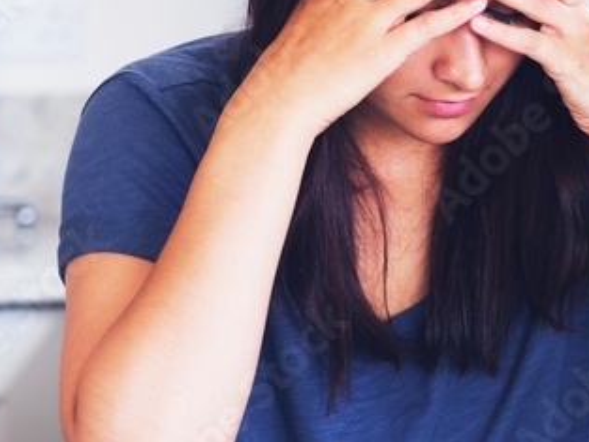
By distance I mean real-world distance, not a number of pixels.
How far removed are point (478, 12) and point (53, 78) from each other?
5.66ft

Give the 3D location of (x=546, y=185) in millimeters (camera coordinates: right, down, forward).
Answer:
(189, -27, 1482)

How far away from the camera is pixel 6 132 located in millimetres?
2936

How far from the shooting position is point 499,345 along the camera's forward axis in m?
1.47

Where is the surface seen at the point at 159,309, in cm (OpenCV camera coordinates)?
(-9, 6, 129)

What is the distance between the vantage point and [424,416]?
1457mm

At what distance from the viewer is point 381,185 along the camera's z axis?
1.49 metres

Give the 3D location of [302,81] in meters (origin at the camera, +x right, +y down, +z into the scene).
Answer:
(0.01, -0.09, 1.32)

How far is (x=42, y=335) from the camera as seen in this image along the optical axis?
7.79 ft

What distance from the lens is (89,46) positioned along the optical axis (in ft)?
9.67

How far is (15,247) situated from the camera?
2590 millimetres

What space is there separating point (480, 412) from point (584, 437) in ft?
0.28

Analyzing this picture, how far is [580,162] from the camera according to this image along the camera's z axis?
149 centimetres

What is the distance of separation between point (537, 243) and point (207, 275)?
30cm

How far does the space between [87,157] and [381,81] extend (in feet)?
0.80

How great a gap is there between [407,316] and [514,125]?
0.17 meters

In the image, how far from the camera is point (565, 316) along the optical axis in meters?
1.49

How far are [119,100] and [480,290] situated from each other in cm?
30
